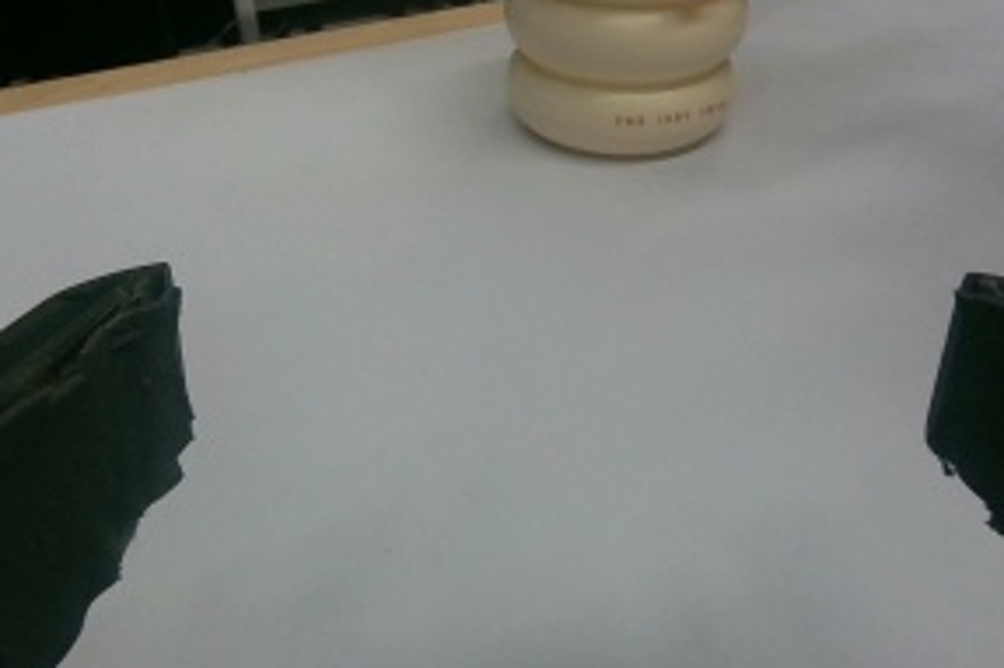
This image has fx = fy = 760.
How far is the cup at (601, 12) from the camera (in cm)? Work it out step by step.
Actual span ≈ 9.7 cm
Edge pixels: (505, 12), (746, 12)
Span in pixels = 746 - 505 = 241 px
Distance = focal length · actual span / span in pixels = 760 · 9.7 / 241 = 30.6 cm
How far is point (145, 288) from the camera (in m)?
0.079
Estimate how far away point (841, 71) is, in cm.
39.7
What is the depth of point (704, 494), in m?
0.189
